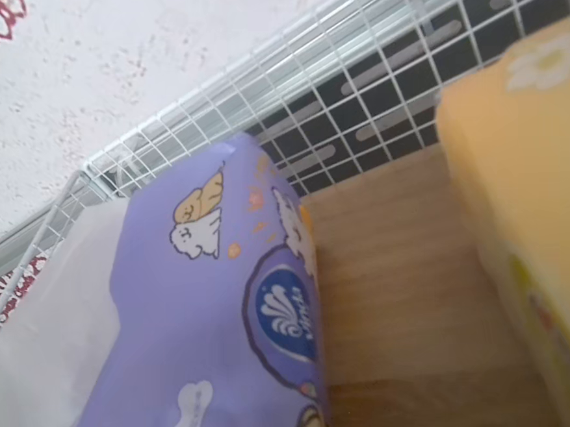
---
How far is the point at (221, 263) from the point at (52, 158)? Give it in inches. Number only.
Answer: 14.0
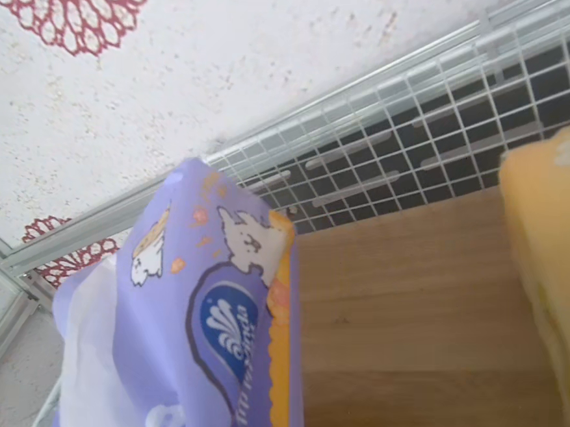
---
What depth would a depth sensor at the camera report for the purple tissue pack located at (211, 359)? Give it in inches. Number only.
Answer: 3.7
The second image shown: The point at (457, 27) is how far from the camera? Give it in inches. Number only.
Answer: 14.2
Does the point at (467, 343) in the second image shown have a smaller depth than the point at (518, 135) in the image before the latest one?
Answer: no
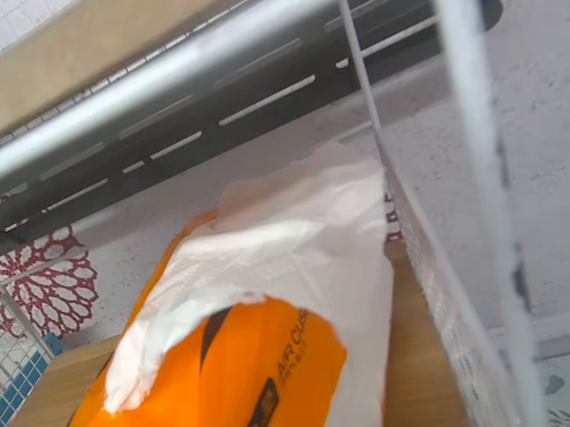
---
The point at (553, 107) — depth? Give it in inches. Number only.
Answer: 17.6
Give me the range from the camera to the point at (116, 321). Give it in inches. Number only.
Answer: 21.1
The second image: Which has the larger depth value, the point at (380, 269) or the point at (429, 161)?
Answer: point at (429, 161)
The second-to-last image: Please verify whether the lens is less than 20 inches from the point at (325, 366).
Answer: yes
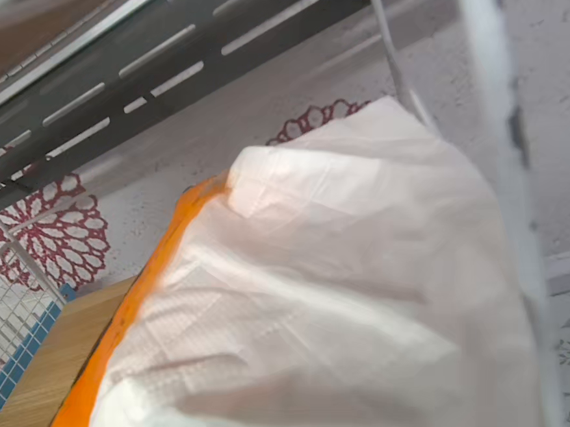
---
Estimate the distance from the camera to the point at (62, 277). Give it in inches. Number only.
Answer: 21.8
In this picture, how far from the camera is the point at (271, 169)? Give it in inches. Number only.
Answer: 6.2
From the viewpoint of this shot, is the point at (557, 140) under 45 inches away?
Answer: yes
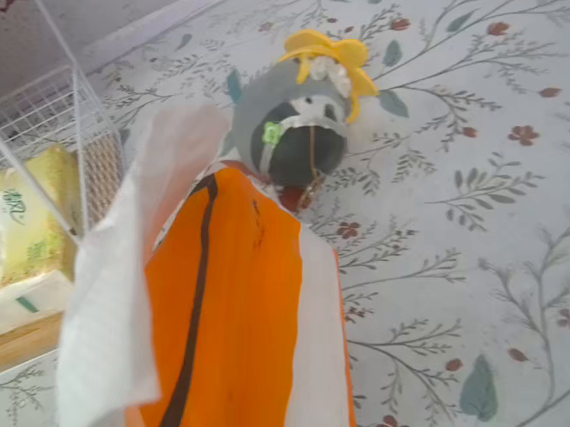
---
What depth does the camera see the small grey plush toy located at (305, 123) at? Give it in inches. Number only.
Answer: 11.6
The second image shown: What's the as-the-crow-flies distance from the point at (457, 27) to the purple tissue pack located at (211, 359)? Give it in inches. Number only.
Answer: 13.2
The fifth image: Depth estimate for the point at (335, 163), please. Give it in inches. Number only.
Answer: 12.5
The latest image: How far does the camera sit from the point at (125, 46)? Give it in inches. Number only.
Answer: 21.4
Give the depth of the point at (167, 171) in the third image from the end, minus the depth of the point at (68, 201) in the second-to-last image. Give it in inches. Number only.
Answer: -6.1
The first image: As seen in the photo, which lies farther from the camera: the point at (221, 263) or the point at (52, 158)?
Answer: point at (52, 158)
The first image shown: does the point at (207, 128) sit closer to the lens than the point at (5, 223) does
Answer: yes
